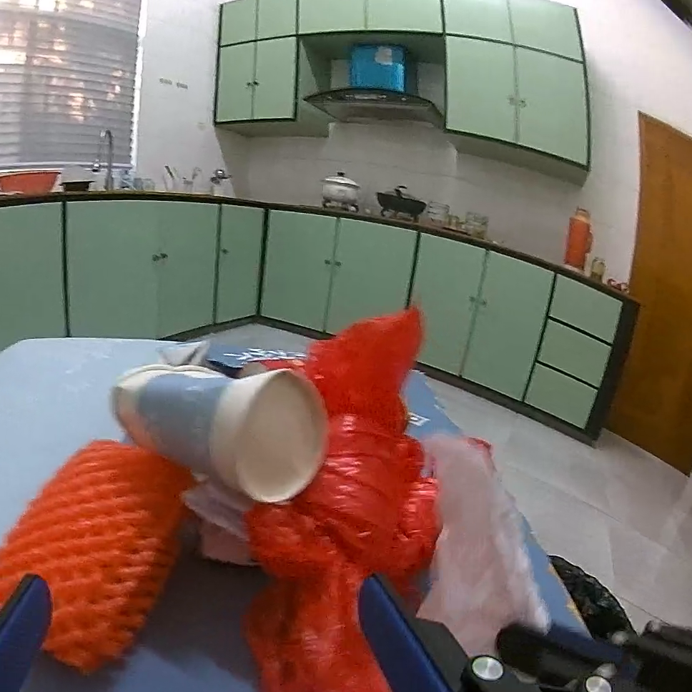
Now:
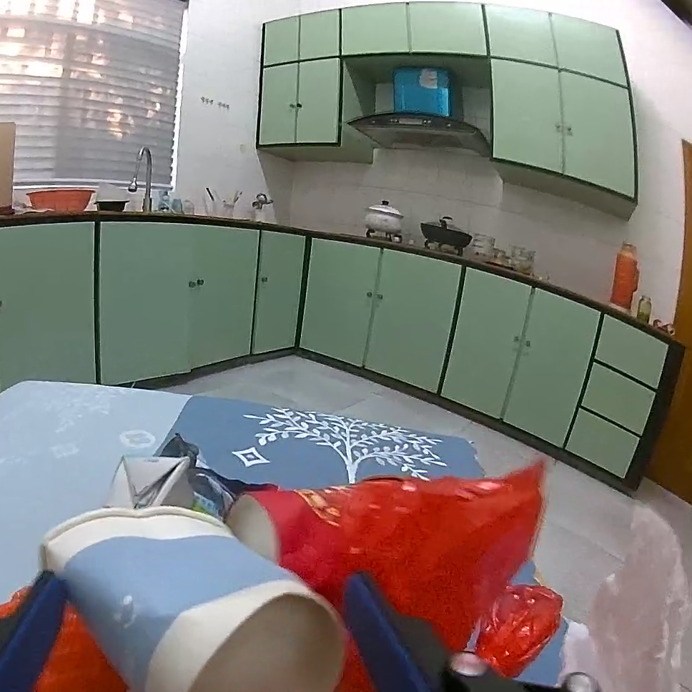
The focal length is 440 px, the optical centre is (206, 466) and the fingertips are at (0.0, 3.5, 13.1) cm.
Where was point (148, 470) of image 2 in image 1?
[180, 351]
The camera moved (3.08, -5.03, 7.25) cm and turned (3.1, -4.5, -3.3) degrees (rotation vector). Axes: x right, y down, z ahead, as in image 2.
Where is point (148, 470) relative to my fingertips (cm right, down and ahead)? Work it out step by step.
In image 1: (180, 351)
Lens distortion: small
With the camera's turn undone = (180, 351) rotated by (-3.1, 4.5, 3.3) degrees = (221, 376)
Disparity in y = 376 - 470 = -94 px
Pixels from centre = 376 - 466 = -90 px
Depth = (focal length · move down - pixels from centre · move ahead) / disparity = (440 · (-5.03) - (-90) · 7.25) / (-94) = (-2213.2 - (-652.5)) / (-94) = -1560.7 / (-94) = 16.6 cm
Right of the camera = (x - centre x) · depth / focal length = (148 - 206) · 16.6 / 440 = -2.2 cm
Down from the camera = (y - centre y) · depth / focal length = (470 - 466) · 16.6 / 440 = 0.2 cm
From the fingertips = (right, down, depth) - fingertips = (-2.2, 0.2, 16.6) - (0.0, 3.5, 13.1) = (-2.2, -3.3, 3.5) cm
Between the fingers? no
